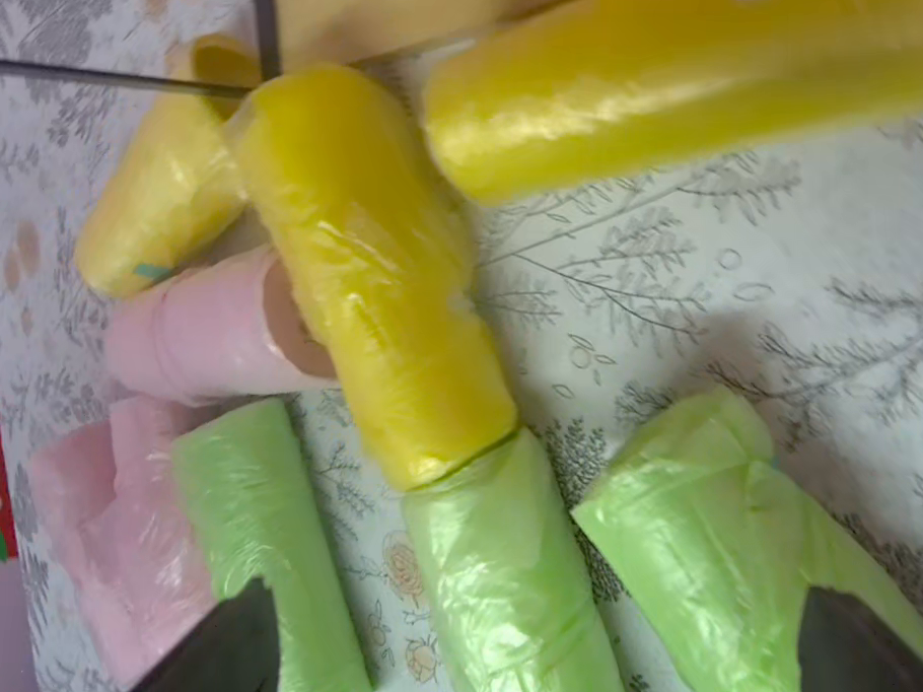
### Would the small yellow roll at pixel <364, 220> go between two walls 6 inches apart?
yes

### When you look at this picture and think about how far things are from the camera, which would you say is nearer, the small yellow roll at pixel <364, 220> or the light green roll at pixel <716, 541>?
The light green roll is the nearer one.

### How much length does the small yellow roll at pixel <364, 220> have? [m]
My estimate is 0.137 metres.

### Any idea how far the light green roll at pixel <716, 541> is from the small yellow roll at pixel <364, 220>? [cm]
Straight line: 14.1 centimetres.

